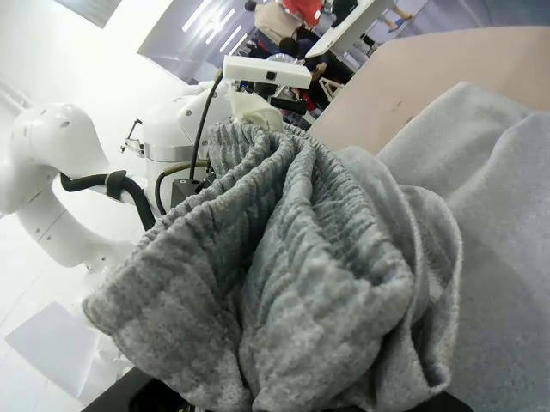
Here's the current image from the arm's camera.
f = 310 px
Which would the camera see as farther away: the spot at (369, 61) or the spot at (57, 21)? Reply in plain English.

I think the spot at (57, 21).

What's the distance from my viewpoint to the spot at (174, 41)? Reply in plain English.

Roughly 4.14m.

How far off is the spot at (47, 298) from whoever took this picture? Reply in plain English.

Roughly 2.38m.

How far does the spot at (500, 50) lie from the point of view of this shot? Reply in plain English.

The depth is 0.25m.

Tell me the distance between the spot at (174, 41) and the spot at (369, 61). Reply in plain English.

roughly 4.56m

